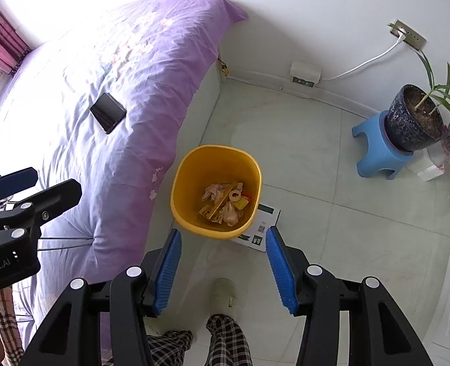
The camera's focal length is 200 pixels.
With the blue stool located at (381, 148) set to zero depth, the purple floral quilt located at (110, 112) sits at -0.191 m.
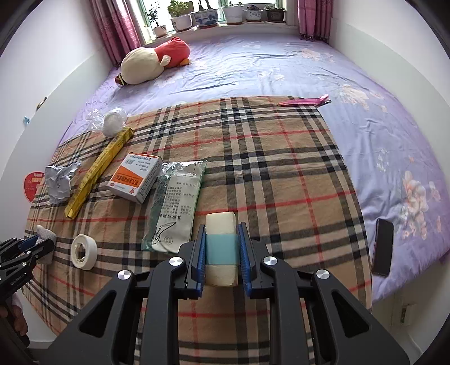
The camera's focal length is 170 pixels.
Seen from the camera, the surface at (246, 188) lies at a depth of 0.154 m.
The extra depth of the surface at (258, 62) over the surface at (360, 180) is 0.447 m.
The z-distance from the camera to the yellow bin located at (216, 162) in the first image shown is 0.590 m.
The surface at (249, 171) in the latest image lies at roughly 0.163 m from the camera.
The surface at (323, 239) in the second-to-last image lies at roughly 0.772 m from the camera.
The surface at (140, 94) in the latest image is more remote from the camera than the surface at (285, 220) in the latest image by 0.692 m.
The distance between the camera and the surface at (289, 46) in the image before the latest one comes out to 0.699 m.
